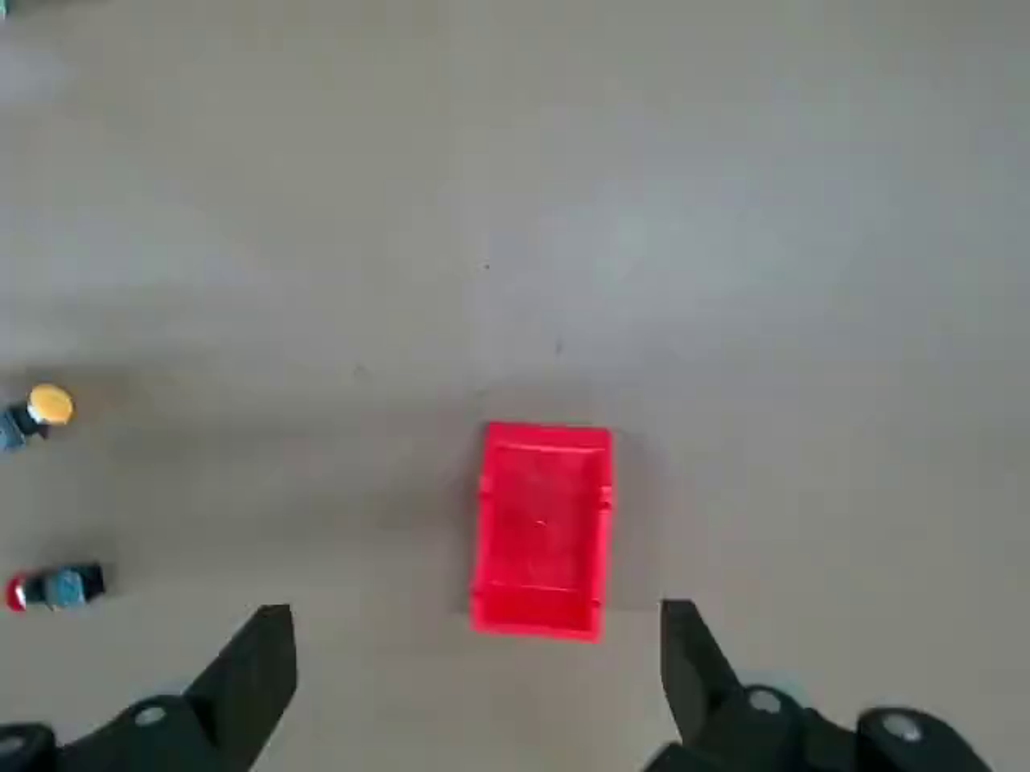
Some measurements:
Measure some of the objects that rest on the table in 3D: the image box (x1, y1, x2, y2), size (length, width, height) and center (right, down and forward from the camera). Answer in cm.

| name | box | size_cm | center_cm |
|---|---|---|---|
| red plastic tray | [472, 423, 615, 640] | [17.7, 11.2, 7.7] | [2.6, 12.5, 56.2] |

